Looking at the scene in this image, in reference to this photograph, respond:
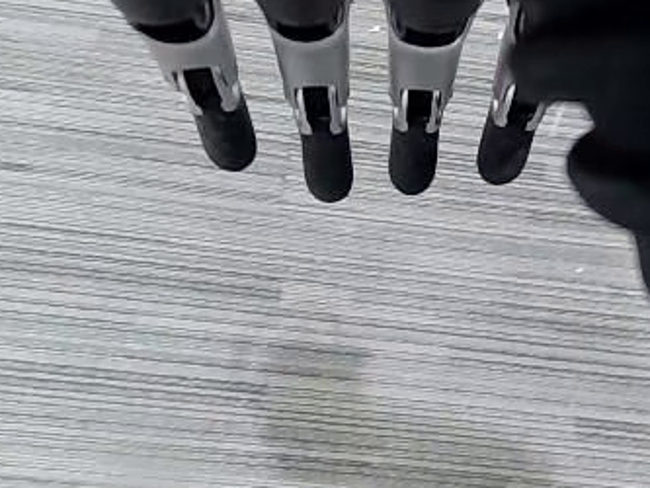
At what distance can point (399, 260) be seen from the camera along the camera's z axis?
1.955ft

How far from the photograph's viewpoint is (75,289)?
583mm

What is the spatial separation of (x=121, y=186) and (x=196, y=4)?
1.807 feet

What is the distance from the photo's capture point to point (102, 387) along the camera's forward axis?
54.1 centimetres

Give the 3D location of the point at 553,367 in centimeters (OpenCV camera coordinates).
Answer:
(21.5, 11.6, 54.7)

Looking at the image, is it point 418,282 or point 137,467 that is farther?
point 418,282

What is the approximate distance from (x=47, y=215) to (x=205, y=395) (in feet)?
0.776

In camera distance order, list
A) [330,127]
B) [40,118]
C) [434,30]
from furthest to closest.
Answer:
[40,118]
[330,127]
[434,30]

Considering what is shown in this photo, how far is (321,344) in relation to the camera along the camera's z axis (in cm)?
55.7

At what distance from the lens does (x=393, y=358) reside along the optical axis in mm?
551

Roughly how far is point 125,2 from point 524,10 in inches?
2.50

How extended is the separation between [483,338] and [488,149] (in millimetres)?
416

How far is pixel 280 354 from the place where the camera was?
0.553 metres

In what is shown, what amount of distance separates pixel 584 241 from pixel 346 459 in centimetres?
32.7

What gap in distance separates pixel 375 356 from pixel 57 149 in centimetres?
37.9

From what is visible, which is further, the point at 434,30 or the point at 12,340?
the point at 12,340

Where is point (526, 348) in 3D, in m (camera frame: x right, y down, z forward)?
(0.190, 0.099, 0.555)

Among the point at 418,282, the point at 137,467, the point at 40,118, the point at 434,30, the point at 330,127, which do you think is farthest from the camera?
the point at 40,118

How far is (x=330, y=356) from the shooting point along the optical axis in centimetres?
55.2

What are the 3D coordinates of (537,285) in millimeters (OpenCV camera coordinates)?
(211, 41, 585)

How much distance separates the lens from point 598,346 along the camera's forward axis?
1.823 ft

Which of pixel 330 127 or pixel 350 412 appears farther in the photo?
pixel 350 412

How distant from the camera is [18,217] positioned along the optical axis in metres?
0.617
